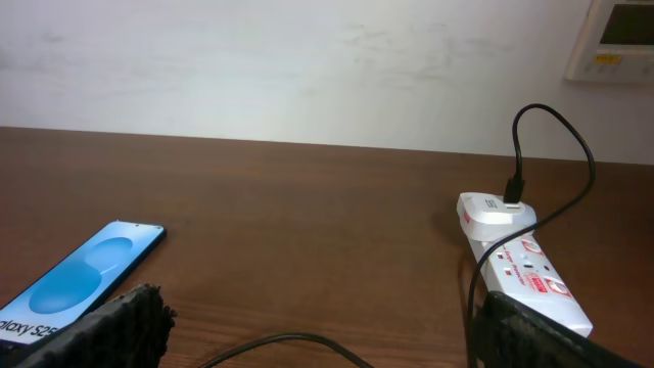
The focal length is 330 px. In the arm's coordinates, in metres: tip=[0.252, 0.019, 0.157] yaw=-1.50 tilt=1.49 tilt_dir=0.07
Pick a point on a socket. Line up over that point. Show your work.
Socket: pixel (521, 267)
Going straight down, the gripper lands: below the picture
Gap right in the picture ~ 0.191 m
Gap up in the picture ~ 0.172 m
Picture right, in the arm's axes = (cos(yaw), sin(yaw)) = (cos(-1.50), sin(-1.50)) = (0.071, -0.997)
Picture up, in the arm's axes = (-sin(yaw), cos(yaw)) = (0.997, 0.071)
Move = gap right * picture right + gap up * picture up = 0.191 * (0.071, -0.997) + 0.172 * (0.997, 0.071) = (0.185, -0.178) m
New position = tip + move = (0.252, 0.019) + (0.185, -0.178) = (0.437, -0.159) m
Length of the move = sqrt(0.185**2 + (-0.178)**2) = 0.257 m
Lined up before the move (within 0.02 m)? 0.257 >= 0.02, so no
